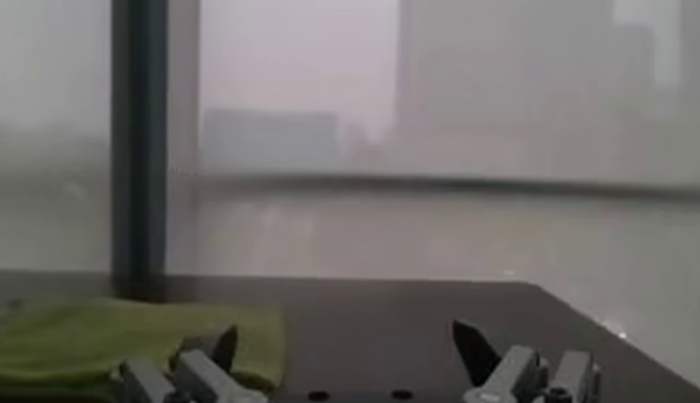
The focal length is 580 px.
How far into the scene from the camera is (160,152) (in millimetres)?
1002

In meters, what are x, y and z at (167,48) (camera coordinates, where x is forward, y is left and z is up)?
(0.975, 0.312, 0.261)

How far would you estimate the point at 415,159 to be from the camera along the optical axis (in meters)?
1.032

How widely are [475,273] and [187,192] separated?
52.6 centimetres

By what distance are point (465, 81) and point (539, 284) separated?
37.9 centimetres

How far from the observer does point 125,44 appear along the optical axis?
96.1 cm

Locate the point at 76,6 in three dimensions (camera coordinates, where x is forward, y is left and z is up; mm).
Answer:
(958, 466, 332)

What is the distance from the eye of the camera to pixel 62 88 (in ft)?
3.180

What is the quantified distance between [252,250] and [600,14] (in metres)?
0.742

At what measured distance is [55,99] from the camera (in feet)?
3.189

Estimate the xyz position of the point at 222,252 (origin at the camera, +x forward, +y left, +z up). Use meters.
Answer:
(1.006, 0.224, -0.089)

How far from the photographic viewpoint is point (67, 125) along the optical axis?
0.979 metres

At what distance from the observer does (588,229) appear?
1.042m

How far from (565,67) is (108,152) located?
822mm

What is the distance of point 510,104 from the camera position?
1040 millimetres

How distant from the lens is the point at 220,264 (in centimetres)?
100.8

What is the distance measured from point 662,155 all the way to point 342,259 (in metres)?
0.598

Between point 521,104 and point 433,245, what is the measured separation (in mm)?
294
